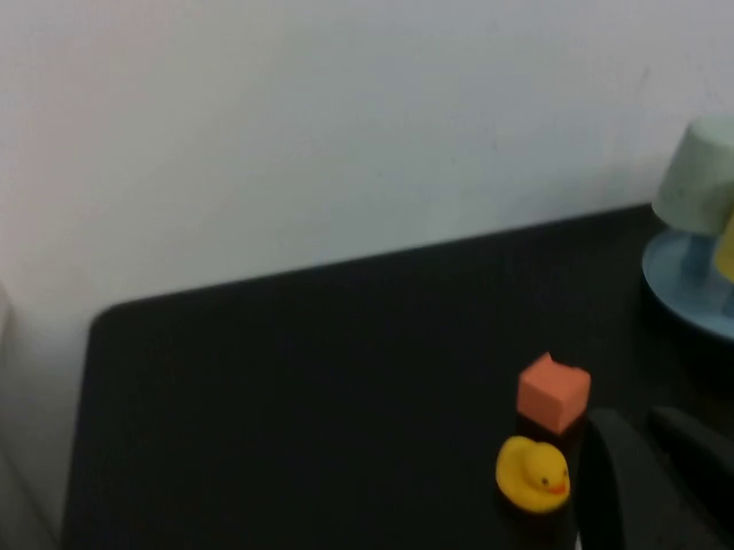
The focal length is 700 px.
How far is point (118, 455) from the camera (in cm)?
54.0
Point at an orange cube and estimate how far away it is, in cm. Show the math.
Position in the image: (554, 389)
Endpoints: (519, 377), (584, 409)
Size in the image = √((584 - 519)² + (409 - 377)²) = 72 px
Physical size ≈ 5.6 cm
Distance = focal length × physical size / size in the image = 700 × 5.6 / 72 = 54.4 cm
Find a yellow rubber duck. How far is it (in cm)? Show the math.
Position in the image: (533, 480)
Endpoints: (496, 466), (569, 486)
Size in the image = √((569 - 496)² + (486 - 466)²) = 76 px
Physical size ≈ 5.0 cm
Distance = focal length × physical size / size in the image = 700 × 5.0 / 76 = 46.1 cm
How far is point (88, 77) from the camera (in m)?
0.583
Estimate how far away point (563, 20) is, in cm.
65.2
